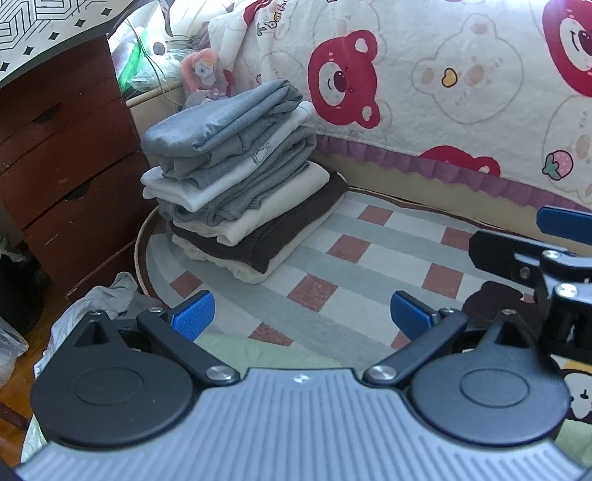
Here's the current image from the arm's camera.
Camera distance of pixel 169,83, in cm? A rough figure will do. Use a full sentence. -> The z-distance from the camera to pixel 169,83 is 72 cm.
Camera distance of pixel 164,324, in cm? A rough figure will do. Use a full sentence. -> The z-distance from the camera to pixel 164,324 is 8 cm.
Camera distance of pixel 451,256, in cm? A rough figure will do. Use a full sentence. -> The z-distance from the camera to pixel 451,256 is 50 cm.
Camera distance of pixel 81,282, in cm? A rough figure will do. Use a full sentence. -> The z-distance from the camera to pixel 81,282 is 51 cm.
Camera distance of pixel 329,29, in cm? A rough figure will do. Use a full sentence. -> The z-distance from the camera to pixel 329,29 is 54 cm.
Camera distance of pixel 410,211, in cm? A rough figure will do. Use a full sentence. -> The z-distance from the camera to pixel 410,211 is 64 cm.
